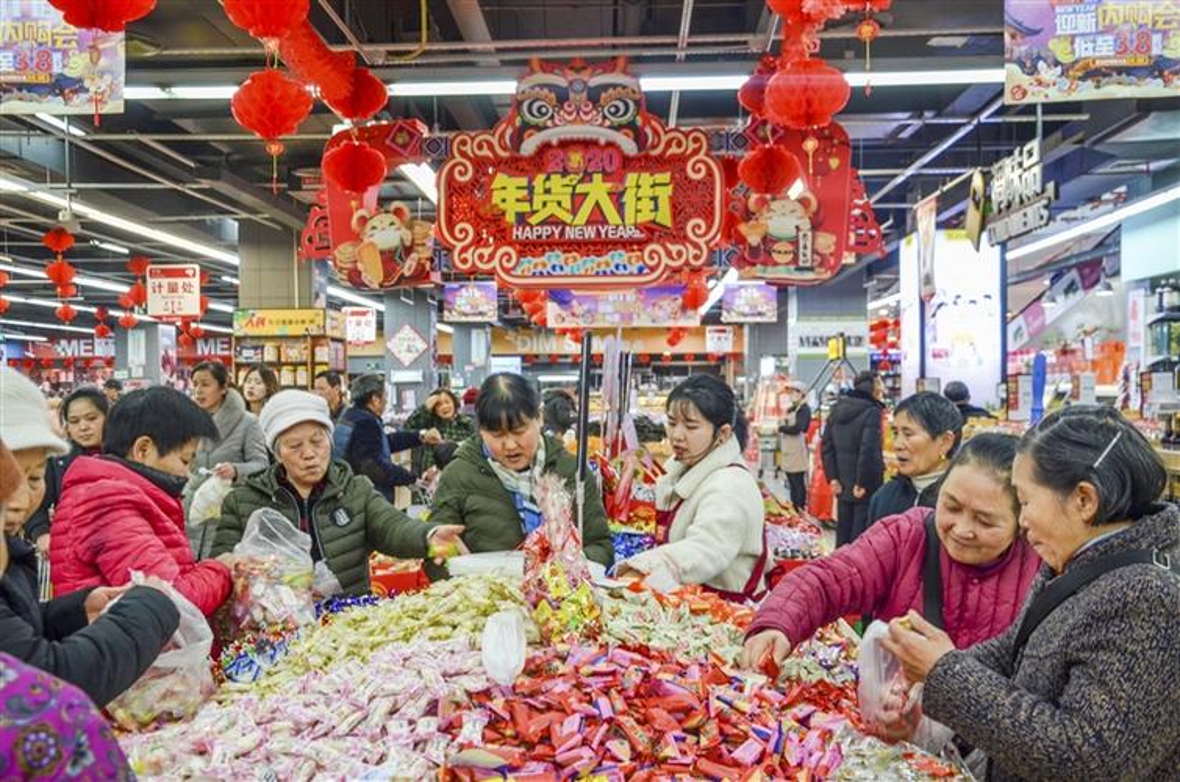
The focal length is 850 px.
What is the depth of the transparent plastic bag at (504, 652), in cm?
178.5
